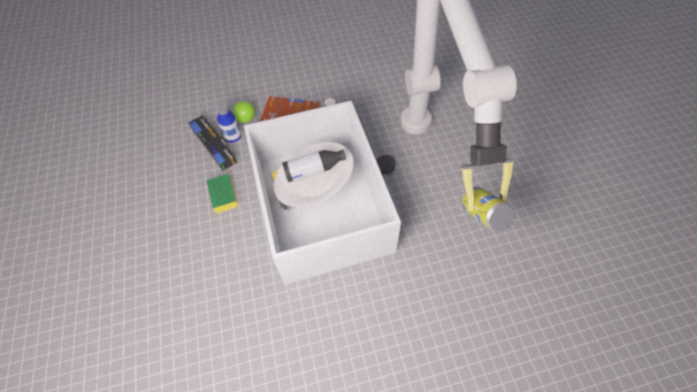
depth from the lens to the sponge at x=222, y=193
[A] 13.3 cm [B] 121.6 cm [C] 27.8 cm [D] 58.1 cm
[B]
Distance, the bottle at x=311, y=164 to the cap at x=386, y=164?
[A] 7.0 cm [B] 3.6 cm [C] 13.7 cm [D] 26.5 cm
[D]
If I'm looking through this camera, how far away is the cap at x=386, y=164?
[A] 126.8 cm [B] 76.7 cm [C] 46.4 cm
[A]
